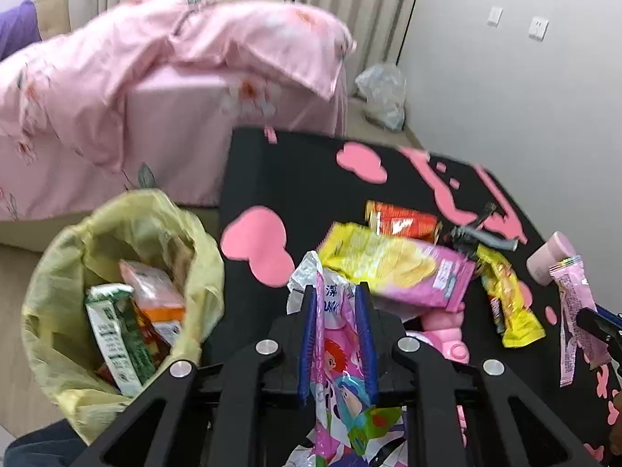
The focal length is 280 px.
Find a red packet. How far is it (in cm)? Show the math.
Position in the image: (400, 221)
Opposite edges: (365, 215), (438, 231)
Span in the image = √((438 − 365)² + (231 − 215)²) = 75 px
Actual span ≈ 8.0 cm
Distance from the camera = focal length × actual span / span in the image = 280 × 8.0 / 75 = 29.9 cm
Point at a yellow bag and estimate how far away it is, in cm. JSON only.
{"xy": [123, 300], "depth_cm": 22.7}
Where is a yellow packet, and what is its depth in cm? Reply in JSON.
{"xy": [509, 305], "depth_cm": 25.4}
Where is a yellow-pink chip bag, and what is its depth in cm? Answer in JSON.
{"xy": [396, 269], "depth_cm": 22.4}
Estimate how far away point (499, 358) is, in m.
0.218
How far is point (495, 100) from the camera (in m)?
0.958
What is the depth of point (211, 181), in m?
0.492
